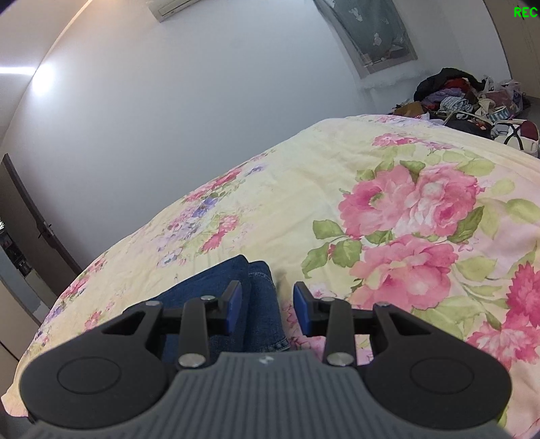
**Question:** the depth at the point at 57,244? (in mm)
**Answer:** 1747 mm

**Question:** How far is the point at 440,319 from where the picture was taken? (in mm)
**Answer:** 171 mm

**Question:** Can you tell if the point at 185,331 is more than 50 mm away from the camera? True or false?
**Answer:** True

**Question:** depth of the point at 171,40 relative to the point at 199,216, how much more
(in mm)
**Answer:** 793 mm

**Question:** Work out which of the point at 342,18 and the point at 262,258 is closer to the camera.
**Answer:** The point at 262,258

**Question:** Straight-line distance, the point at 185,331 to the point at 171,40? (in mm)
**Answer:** 2217 mm

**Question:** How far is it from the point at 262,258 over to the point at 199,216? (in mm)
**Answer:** 393 mm

